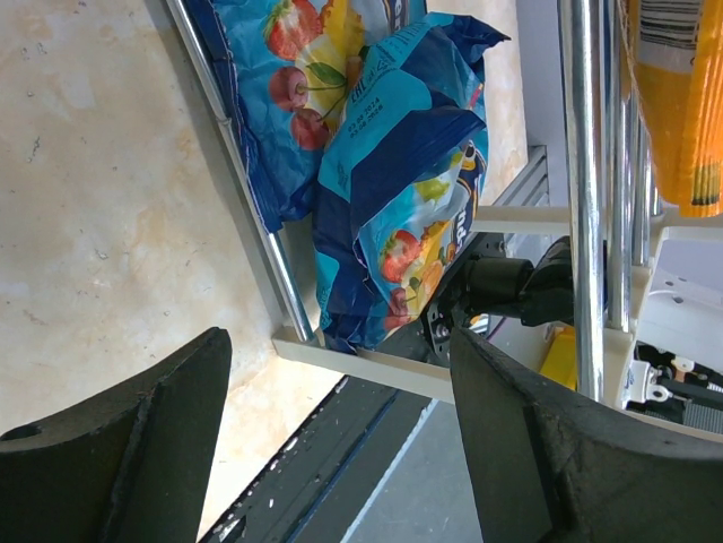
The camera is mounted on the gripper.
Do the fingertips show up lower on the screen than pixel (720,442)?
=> No.
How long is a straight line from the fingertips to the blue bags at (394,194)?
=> 0.075 m.
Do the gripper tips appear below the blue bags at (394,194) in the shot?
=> Yes.
